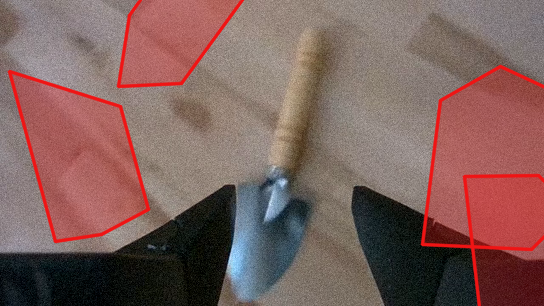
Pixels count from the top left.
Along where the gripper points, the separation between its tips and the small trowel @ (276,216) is 5cm.
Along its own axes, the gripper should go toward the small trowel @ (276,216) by 1cm to the left and 4cm down.
